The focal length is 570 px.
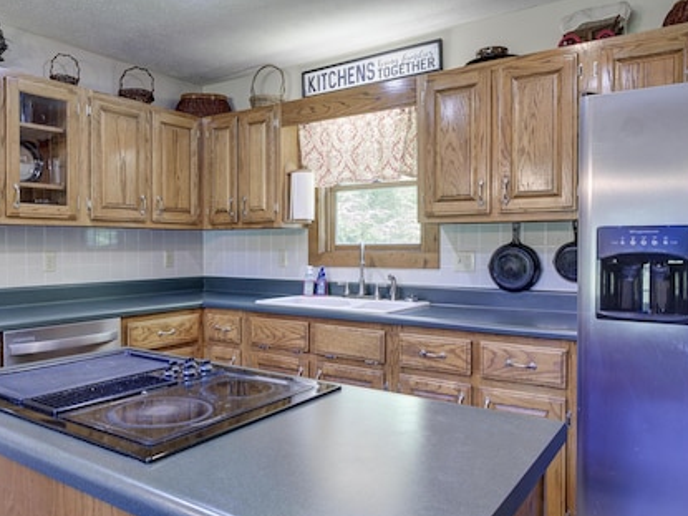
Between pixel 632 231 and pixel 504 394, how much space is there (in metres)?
0.85

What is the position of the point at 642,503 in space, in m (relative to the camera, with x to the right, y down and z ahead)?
(1.01, 0.84, 2.08)

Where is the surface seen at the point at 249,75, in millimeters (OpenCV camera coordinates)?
(-665, -1271, 3956)

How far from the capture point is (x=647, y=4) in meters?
2.78

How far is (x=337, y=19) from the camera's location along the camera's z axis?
3059 mm

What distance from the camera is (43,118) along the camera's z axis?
2910 millimetres

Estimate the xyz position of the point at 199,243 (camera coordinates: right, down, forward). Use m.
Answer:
(-1.09, -0.11, 4.25)

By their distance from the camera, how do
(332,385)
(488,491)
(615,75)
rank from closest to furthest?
1. (488,491)
2. (332,385)
3. (615,75)

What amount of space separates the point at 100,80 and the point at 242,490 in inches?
133

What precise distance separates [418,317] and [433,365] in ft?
0.75

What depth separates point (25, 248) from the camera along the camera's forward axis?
3105 mm

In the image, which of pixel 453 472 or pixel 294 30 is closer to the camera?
pixel 453 472

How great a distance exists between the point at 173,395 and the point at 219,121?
2819 mm

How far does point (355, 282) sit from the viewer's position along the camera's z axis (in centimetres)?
358

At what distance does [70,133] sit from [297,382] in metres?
2.34

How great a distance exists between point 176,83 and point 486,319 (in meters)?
2.74

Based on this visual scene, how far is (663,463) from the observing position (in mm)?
2040

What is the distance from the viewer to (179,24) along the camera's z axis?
3.01 m

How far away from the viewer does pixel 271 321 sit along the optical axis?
318 centimetres

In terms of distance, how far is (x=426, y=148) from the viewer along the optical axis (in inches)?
116

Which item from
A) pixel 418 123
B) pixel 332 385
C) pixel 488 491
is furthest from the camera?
pixel 418 123

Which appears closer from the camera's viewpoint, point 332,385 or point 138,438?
point 138,438
